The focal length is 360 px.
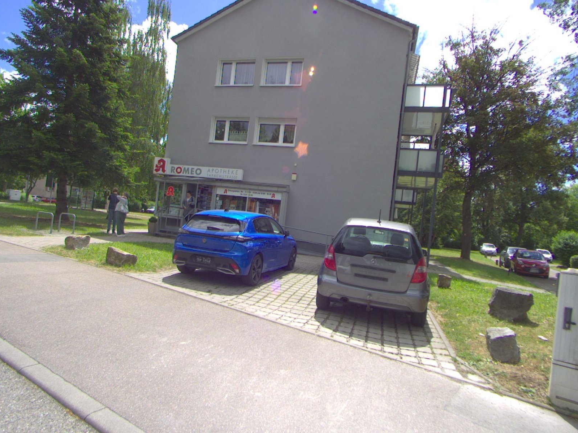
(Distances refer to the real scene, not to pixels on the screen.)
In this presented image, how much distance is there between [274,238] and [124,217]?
8.07m

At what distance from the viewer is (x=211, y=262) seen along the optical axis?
6.89m

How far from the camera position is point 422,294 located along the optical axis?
17.3ft

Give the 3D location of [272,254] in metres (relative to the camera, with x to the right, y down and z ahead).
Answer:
(-0.39, 0.83, 8.04)

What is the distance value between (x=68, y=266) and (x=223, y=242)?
10.2 ft

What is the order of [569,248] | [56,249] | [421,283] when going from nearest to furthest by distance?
[421,283] < [56,249] < [569,248]

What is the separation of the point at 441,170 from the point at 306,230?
20.7 ft

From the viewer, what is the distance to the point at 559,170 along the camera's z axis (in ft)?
67.4

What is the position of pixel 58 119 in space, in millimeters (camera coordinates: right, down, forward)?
(-10159, -4097, 15419)

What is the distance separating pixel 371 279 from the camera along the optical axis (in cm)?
563

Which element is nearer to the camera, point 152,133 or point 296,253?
point 296,253

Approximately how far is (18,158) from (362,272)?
16231 mm

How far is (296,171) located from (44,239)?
33.6 feet

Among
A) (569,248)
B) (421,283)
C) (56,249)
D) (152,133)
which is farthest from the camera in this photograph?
(569,248)

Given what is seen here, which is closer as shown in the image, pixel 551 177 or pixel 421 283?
pixel 421 283

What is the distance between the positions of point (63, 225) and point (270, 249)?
11697 mm

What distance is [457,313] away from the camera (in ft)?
22.6

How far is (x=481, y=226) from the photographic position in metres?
57.7

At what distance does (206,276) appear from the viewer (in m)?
7.56

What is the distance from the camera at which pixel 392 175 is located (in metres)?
15.5

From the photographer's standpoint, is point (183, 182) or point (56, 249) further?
point (183, 182)

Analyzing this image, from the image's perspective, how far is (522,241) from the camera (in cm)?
7165

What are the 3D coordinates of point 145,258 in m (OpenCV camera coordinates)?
(-3.62, 1.02, 8.81)
